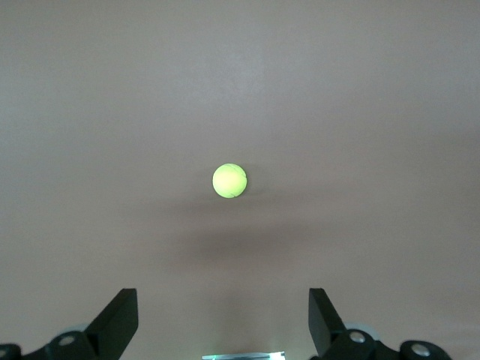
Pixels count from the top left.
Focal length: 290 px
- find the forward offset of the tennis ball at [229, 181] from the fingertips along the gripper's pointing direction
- About 38.0 cm
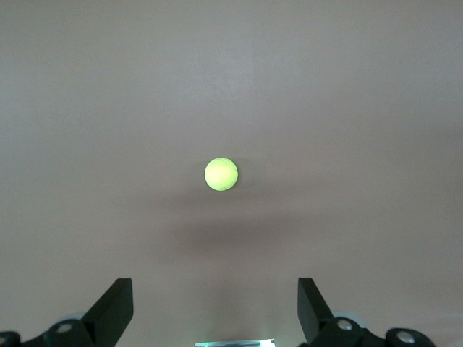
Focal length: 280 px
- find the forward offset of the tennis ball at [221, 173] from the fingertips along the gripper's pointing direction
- About 38.0 cm
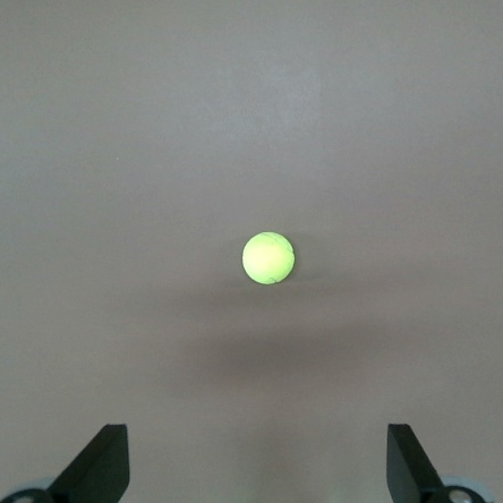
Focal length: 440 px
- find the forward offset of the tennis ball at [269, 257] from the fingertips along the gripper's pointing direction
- About 38.0 cm
